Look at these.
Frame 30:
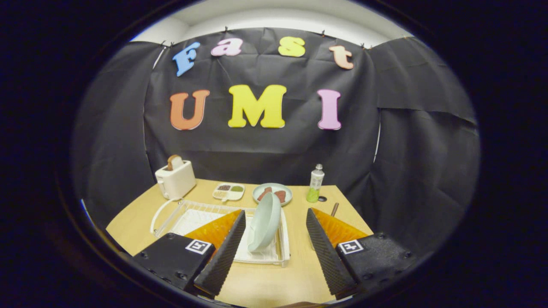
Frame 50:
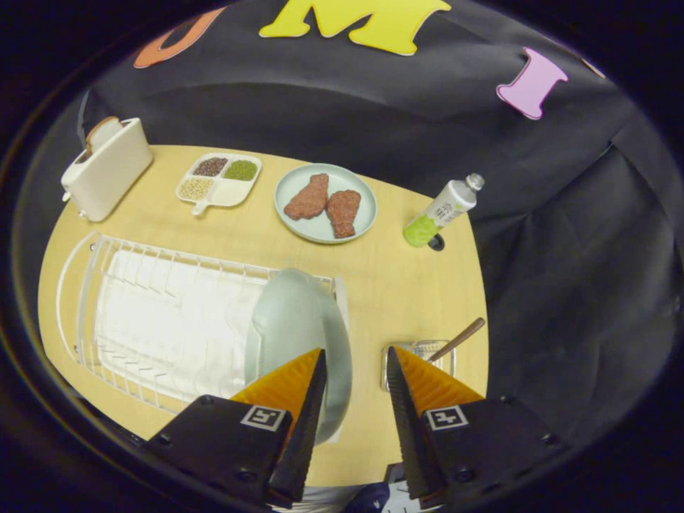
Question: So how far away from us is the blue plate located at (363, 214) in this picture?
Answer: ~18.1 inches

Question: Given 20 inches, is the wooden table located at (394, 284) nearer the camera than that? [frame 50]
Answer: Yes

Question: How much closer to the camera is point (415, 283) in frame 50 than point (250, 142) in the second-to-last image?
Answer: 14.4 inches

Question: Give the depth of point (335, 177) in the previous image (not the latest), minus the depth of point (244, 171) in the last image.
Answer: 17.7 inches

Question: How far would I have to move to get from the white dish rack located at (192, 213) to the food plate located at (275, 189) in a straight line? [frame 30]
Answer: ~16.9 inches

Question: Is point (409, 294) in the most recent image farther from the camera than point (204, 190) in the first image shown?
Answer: No

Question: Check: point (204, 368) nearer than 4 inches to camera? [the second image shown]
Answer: No

